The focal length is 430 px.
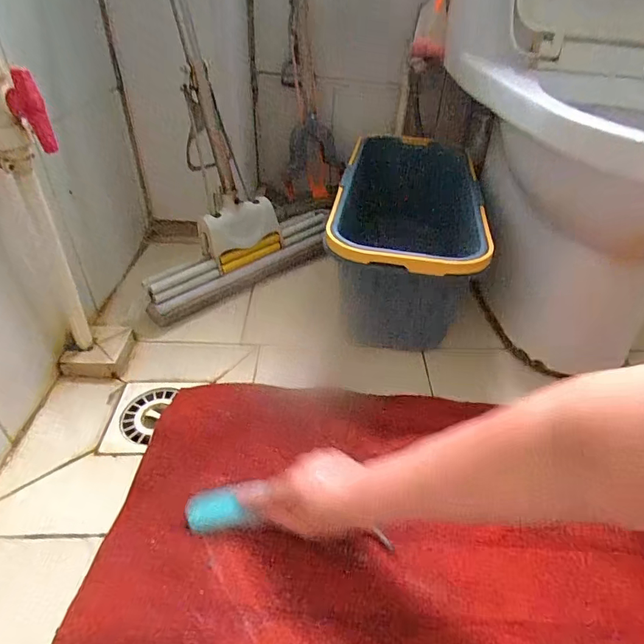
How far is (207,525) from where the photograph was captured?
0.482m

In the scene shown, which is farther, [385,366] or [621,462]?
[385,366]

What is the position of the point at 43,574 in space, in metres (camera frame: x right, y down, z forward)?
(-0.274, 0.251, 0.470)

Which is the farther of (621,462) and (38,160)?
(38,160)

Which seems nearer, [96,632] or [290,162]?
[96,632]

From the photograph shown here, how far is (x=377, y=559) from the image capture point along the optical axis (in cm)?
46.1

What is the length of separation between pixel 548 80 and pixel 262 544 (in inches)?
28.88

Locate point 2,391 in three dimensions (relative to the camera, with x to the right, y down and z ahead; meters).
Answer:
(-0.376, 0.081, 0.556)

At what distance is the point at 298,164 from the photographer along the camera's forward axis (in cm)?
102.7

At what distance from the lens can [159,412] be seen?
2.035 feet

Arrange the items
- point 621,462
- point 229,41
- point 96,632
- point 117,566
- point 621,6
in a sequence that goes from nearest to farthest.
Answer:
point 621,462 < point 96,632 < point 117,566 < point 621,6 < point 229,41

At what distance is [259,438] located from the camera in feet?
1.897

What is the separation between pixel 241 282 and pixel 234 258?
4.9 centimetres

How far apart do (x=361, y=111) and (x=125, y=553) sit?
3.586ft

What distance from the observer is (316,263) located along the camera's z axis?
35.06 inches

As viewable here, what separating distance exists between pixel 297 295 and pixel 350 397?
13.49 inches

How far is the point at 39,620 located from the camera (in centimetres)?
44.5

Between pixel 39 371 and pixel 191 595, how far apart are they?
350mm

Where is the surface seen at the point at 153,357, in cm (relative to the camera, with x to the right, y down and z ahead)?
(-26.4, 5.4, 72.2)

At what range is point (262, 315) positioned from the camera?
2.802ft

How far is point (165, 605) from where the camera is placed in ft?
1.433

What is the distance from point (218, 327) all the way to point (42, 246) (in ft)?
0.969

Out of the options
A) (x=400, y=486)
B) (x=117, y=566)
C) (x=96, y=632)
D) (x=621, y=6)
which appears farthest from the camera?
(x=621, y=6)
